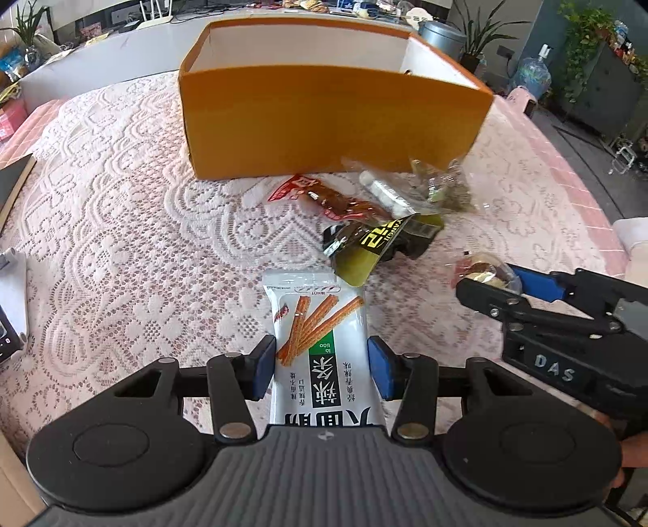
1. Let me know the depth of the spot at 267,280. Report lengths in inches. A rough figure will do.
7 in.
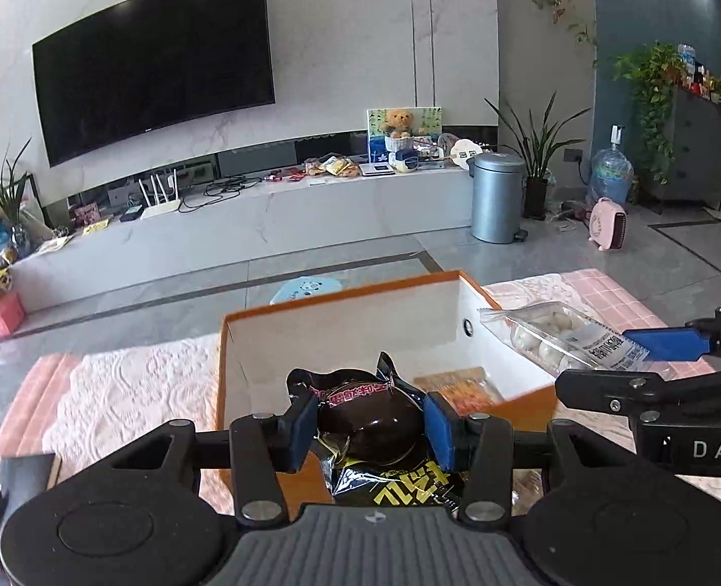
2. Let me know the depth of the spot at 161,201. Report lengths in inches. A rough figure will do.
64 in.
